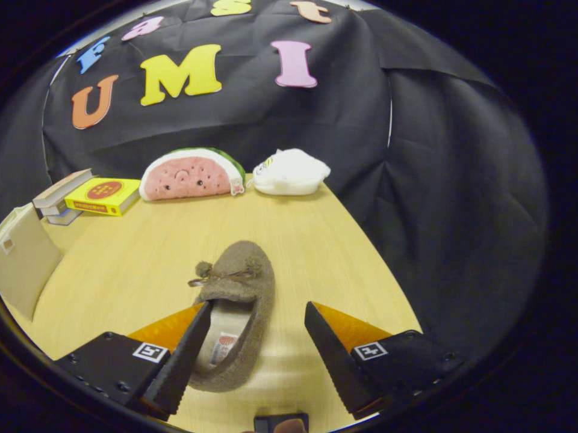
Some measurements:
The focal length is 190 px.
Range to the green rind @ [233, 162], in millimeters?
approximately 492 mm
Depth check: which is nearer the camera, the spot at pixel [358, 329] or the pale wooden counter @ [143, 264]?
the spot at pixel [358, 329]
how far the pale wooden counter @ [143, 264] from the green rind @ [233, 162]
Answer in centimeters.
approximately 37.1 cm
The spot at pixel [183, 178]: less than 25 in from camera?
yes
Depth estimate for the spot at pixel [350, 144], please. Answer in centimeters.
approximately 78.0 cm
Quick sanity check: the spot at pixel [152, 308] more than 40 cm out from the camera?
no
